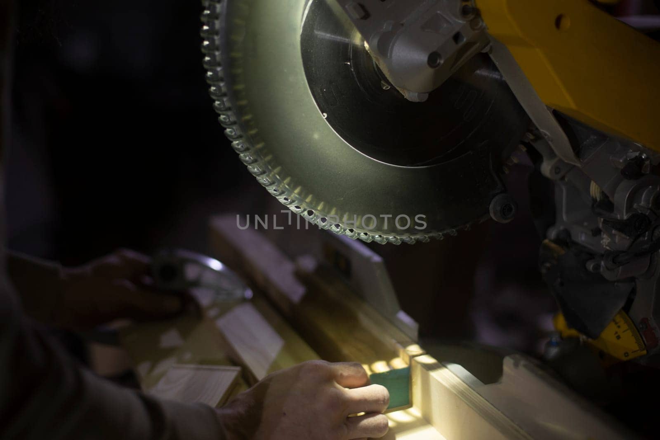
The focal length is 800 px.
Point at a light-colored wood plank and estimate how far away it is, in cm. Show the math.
Position in the image: (315, 302)
Endpoints: (210, 227), (406, 363)
Apparent span = √((406 − 210)² + (363 − 227)²) = 239 px
Physical span ≈ 28.0 cm
Depth = focal length × physical span / apparent span = 800 × 28.0 / 239 = 93.7 cm
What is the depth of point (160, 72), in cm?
126.1
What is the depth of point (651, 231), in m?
0.690
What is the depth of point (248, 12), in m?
0.607
